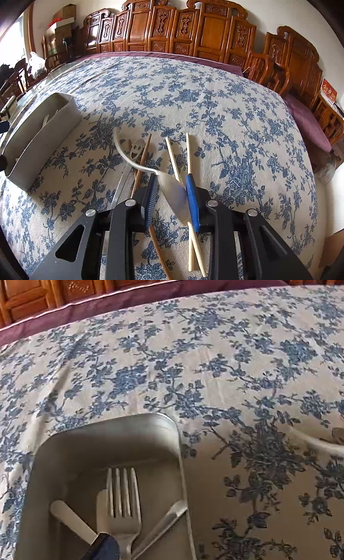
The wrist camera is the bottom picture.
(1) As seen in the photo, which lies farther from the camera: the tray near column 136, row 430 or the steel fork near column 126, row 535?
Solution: the tray
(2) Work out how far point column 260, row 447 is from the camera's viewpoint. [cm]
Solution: 27.2 centimeters
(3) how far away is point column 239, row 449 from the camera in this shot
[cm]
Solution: 27.4 centimeters
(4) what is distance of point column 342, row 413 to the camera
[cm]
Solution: 28.5 centimeters
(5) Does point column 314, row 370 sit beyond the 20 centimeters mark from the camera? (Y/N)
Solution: Y
